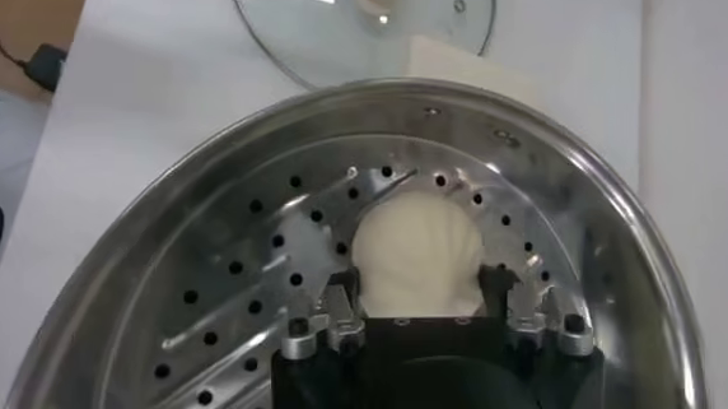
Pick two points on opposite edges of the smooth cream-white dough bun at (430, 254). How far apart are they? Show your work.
True span ≈ 7.4 cm
Endpoints: (353, 254), (483, 254)
Span in pixels = 483 − 353 = 130 px
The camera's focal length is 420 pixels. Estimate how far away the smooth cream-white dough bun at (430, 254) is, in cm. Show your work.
Distance = focal length × true span / span in pixels = 420 × 7.4 / 130 = 23.9 cm
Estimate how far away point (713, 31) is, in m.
0.464
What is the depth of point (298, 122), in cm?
22.5
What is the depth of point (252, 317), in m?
0.224
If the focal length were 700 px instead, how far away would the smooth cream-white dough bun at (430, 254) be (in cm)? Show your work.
Distance = focal length × true span / span in pixels = 700 × 7.4 / 130 = 39.8 cm
